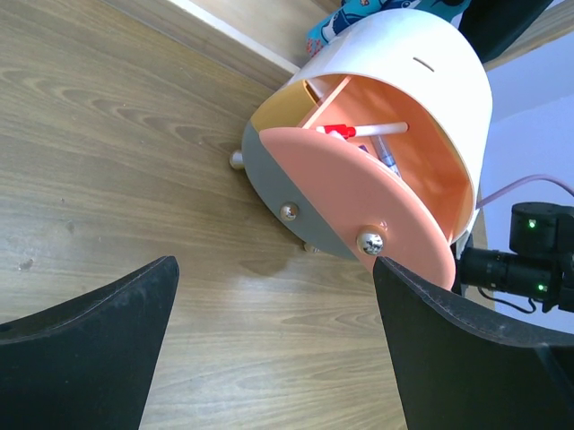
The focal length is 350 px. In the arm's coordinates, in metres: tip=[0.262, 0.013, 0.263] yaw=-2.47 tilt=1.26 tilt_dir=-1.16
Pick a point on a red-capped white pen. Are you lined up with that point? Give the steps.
Red-capped white pen: pixel (359, 131)
Going straight down, the gripper lands at: (118, 298)
Offset right in the picture ≈ 0.126 m
Offset up in the picture ≈ 0.136 m
Picture right, in the arm's axes = (cos(yaw), sin(yaw)) = (cos(-2.47), sin(-2.47)) = (-0.783, -0.622)
Picture up, in the arm's axes = (-sin(yaw), cos(yaw)) = (0.622, -0.783)
Move = offset right × picture right + offset up × picture up = 0.126 × (-0.783, -0.622) + 0.136 × (0.622, -0.783) = (-0.014, -0.185) m
Target = tip + move = (0.262, 0.013) + (-0.014, -0.185) = (0.248, -0.172) m
Distance to move = √((-0.014)² + (-0.185)²) = 0.186 m
Lined up (within 0.02 m)? 0.186 ≥ 0.02, so no
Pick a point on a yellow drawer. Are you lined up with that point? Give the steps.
Yellow drawer: pixel (278, 107)
Going straight down, the gripper lands at: (118, 298)
Offset right in the picture ≈ 0.077 m
Offset up in the picture ≈ 0.165 m
Picture right, in the arm's axes = (cos(yaw), sin(yaw)) = (cos(-2.47), sin(-2.47)) = (-0.783, -0.622)
Picture up, in the arm's axes = (-sin(yaw), cos(yaw)) = (0.622, -0.783)
Move = offset right × picture right + offset up × picture up = 0.077 × (-0.783, -0.622) + 0.165 × (0.622, -0.783) = (0.042, -0.177) m
Target = tip + move = (0.262, 0.013) + (0.042, -0.177) = (0.304, -0.164) m
Distance to move = √(0.042² + (-0.177)²) = 0.182 m
Lined up (within 0.02 m)? 0.182 ≥ 0.02, so no
